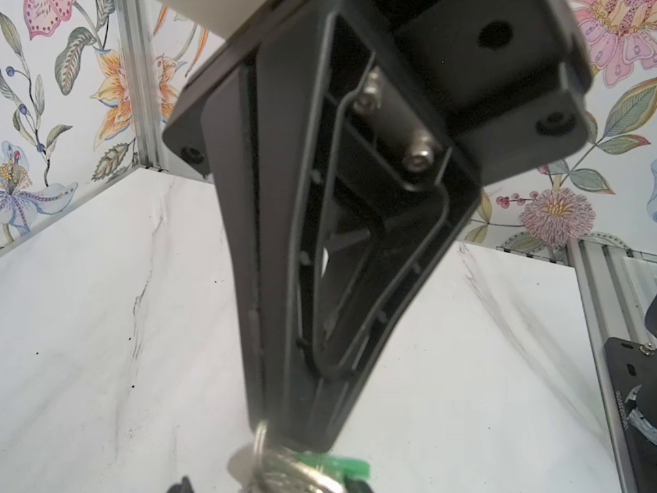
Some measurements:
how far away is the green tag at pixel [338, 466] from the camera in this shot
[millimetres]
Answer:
91 mm
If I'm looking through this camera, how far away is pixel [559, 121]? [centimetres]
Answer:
11.2 cm
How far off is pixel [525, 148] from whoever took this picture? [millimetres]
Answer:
116 mm
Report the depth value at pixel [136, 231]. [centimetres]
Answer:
60.7 cm
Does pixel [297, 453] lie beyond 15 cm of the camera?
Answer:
no
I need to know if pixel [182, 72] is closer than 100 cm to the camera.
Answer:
yes
